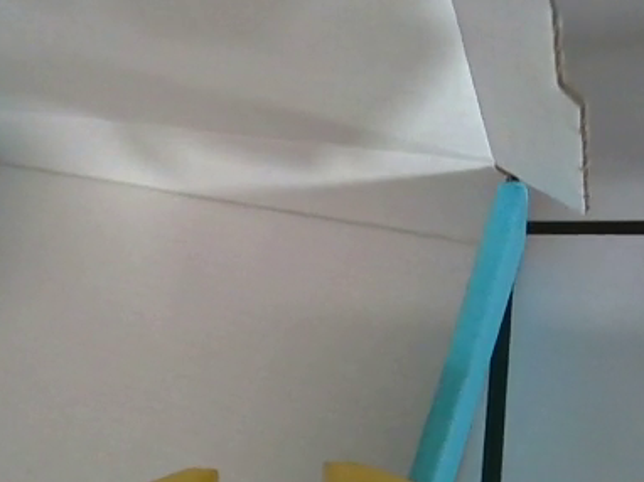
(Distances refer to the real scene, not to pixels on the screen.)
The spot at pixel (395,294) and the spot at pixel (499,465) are 5 cm apart.
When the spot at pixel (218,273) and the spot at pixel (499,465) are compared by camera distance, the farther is the spot at pixel (218,273).
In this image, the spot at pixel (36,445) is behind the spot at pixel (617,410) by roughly 3 cm.
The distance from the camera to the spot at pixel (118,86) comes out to 17 cm.
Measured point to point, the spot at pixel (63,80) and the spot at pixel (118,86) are 2 cm apart.
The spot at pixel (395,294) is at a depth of 17 cm.
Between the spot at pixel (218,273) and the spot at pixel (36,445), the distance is 7 cm.
